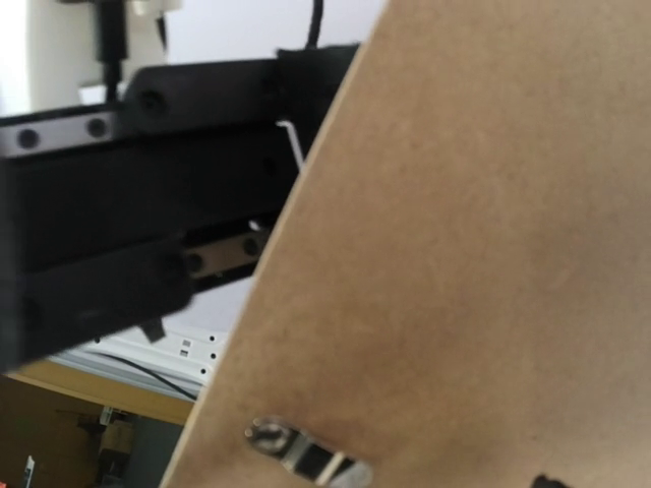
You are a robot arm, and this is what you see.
What depth does the camera see the point at (50, 175) at?
A. 7 centimetres
B. 12 centimetres
B.

how far is the point at (251, 56) from the point at (50, 175) in real life
A. 16 centimetres
B. 53 centimetres
C. 9 centimetres
D. 29 centimetres
B.

Is the point at (65, 153) nearer the camera than the point at (251, 56) is?
A. Yes
B. No
A.

Could you tell me how far apart the point at (150, 66) and the point at (65, 153) really are?
A. 3 centimetres
B. 1 centimetre
C. 2 centimetres
A.

Work out how far the point at (150, 66) is from the camera's viewpoint.
A. 7 centimetres
B. 2 centimetres
C. 13 centimetres
D. 3 centimetres
C.

does the point at (85, 197) exceed 5 centimetres in distance from the camera
A. No
B. Yes
B.

What is the distance between the camera and the point at (53, 454)?
A. 564 centimetres
B. 293 centimetres
A.

How long would a straight line from the point at (125, 251) to the point at (53, 454) be?
A. 1832 centimetres
B. 421 centimetres
C. 687 centimetres
D. 1122 centimetres
C.

